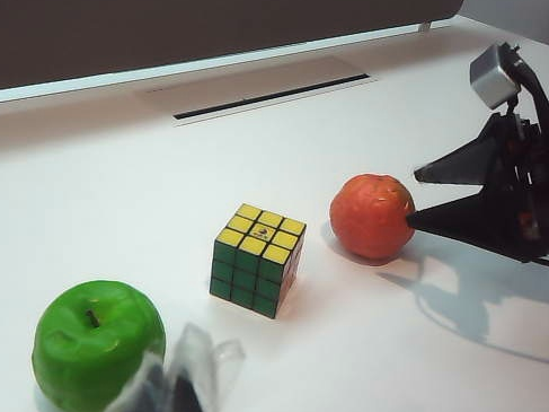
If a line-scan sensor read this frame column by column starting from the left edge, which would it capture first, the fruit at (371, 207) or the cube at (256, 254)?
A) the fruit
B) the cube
B
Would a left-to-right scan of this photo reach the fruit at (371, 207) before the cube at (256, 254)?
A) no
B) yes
A
